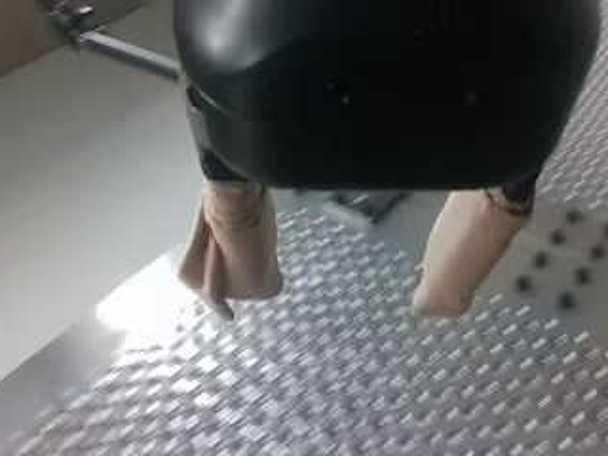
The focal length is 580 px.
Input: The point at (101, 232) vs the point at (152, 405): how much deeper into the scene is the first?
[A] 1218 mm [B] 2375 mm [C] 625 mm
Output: A
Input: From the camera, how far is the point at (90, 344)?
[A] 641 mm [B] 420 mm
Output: B
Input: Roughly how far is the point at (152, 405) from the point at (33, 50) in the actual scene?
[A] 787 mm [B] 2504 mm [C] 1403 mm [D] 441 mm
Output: B
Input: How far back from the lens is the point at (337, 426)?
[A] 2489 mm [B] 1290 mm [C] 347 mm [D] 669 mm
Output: C
